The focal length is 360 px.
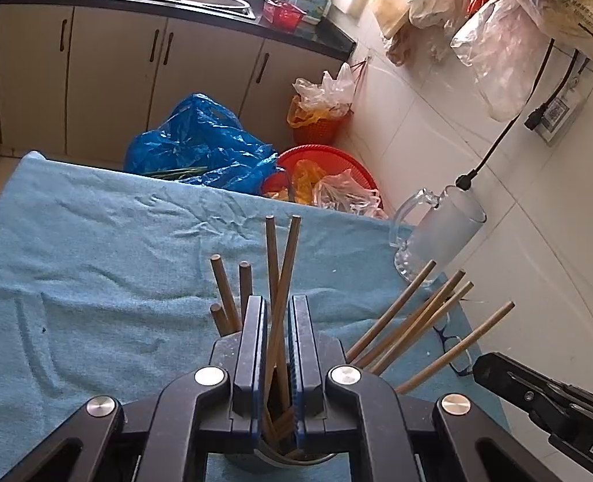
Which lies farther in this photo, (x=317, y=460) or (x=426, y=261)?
(x=426, y=261)

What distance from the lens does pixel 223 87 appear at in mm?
1252

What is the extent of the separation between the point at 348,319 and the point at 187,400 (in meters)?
0.385

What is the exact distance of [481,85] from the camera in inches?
21.88

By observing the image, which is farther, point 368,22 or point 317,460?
point 368,22

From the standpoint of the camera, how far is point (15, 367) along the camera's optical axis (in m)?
0.235

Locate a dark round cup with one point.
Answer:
[264, 456]

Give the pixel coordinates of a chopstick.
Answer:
[288, 246]

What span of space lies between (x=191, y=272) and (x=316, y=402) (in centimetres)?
34.7

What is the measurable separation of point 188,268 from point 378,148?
807 millimetres

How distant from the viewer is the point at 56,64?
0.996 metres

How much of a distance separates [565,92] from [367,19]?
904 millimetres

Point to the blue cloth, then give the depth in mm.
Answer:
(80,263), 340 mm

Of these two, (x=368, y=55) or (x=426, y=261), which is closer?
(x=426, y=261)

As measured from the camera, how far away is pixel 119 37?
1.000 m

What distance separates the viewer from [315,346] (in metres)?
0.096

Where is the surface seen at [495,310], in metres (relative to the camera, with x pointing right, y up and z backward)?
(0.391, -0.141, -0.608)

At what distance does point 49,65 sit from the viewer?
0.988 meters

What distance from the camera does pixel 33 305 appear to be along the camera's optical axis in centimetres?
28.2

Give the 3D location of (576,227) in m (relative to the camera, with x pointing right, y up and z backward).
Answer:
(0.476, 0.013, -0.464)
